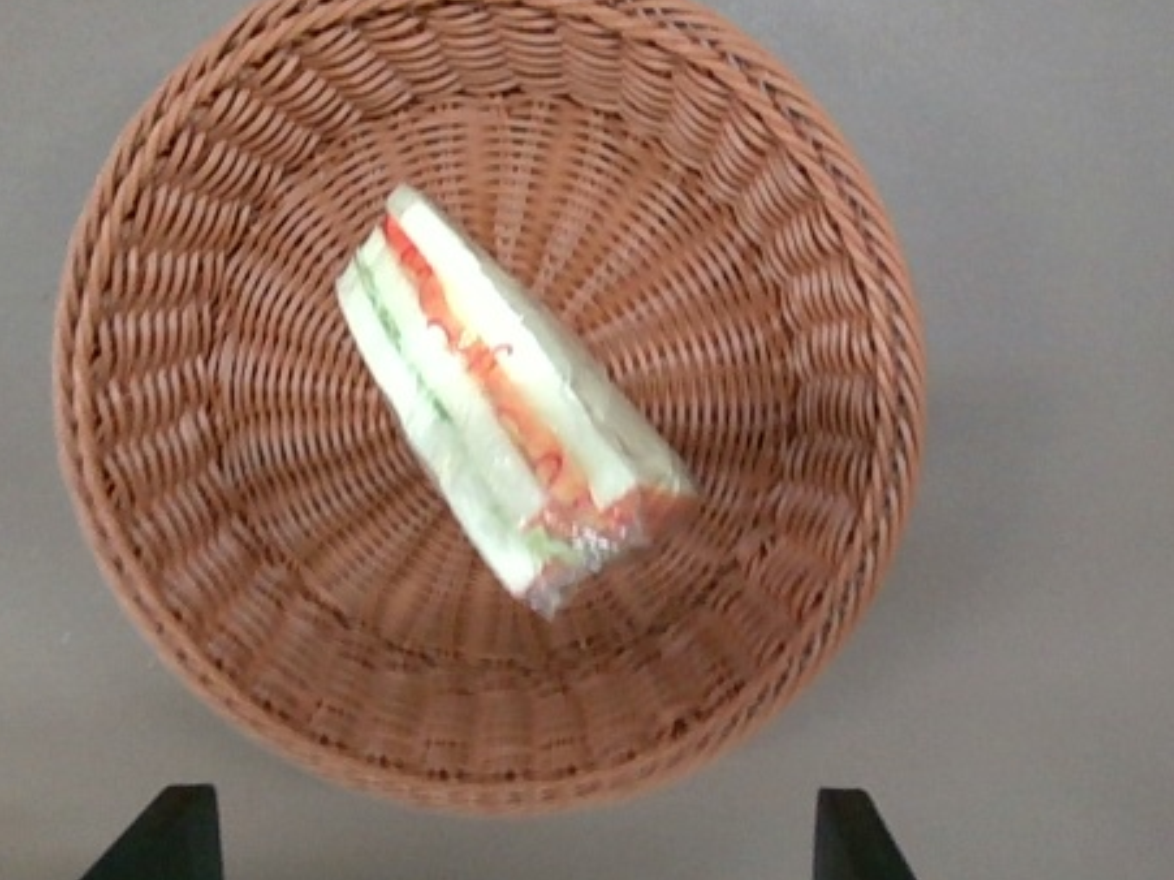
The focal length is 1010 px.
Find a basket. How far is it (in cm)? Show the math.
Pixel: (607, 134)
Endpoints: (178, 68), (798, 689)
Apparent size = √((798 − 178)² + (689 − 68)²) = 878 px
Physical size ≈ 28.8 cm
Distance from the camera = focal length × physical size / apparent size = 1010 × 28.8 / 878 = 33.1 cm
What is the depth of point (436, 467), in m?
0.29
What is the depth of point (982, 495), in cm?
39.7
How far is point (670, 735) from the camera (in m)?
0.37
